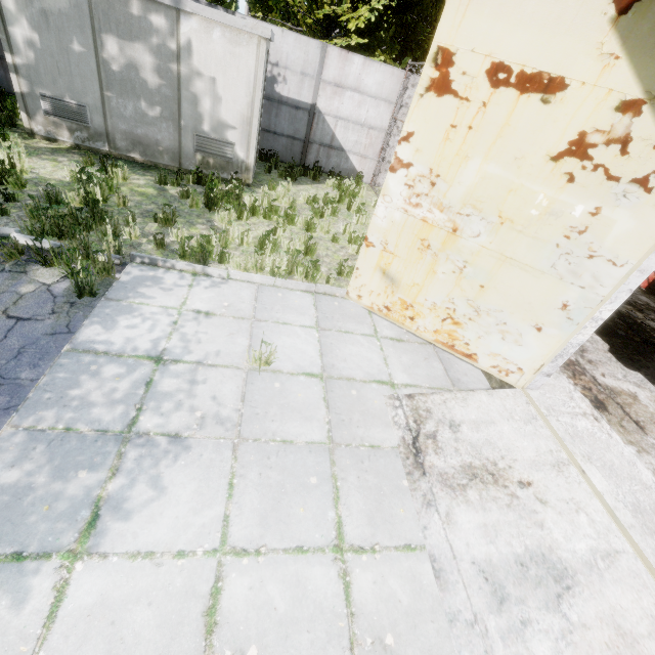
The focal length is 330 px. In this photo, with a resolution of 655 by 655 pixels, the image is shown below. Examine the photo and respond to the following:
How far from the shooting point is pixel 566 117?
310 cm

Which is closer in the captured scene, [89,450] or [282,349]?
[89,450]

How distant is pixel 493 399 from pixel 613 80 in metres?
3.48

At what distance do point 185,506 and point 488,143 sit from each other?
4.57m

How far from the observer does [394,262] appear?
4551mm

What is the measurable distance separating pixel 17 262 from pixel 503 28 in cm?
634

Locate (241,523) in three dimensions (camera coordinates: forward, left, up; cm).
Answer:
(277, 73, -166)

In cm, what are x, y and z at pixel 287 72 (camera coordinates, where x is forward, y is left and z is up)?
(1075, 133, 838)

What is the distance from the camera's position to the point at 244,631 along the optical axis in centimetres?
227

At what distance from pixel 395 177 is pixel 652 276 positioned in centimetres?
1071

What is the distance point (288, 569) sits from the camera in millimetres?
2607

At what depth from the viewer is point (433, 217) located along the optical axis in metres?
4.05

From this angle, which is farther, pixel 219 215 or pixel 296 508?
pixel 219 215

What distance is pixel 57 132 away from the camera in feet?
26.6

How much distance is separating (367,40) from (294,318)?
37.2ft

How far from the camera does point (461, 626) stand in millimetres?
2586

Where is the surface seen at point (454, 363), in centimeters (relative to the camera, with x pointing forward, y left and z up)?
(530, -206, -59)

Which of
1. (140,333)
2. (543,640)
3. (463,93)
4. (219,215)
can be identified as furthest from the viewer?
(219,215)

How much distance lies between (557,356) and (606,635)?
272cm

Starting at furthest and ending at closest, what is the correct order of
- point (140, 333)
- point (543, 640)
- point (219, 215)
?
point (219, 215)
point (140, 333)
point (543, 640)

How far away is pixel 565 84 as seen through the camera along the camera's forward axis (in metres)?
3.00

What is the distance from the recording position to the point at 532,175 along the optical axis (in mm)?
3408

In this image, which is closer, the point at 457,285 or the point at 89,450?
the point at 89,450
